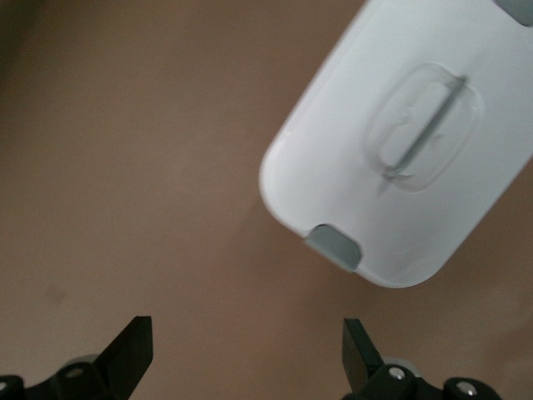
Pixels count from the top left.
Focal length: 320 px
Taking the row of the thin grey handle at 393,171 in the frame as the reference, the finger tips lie below it.
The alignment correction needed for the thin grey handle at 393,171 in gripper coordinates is 6 inches to the right and 3 inches up.
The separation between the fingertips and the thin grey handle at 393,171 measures 10 inches.
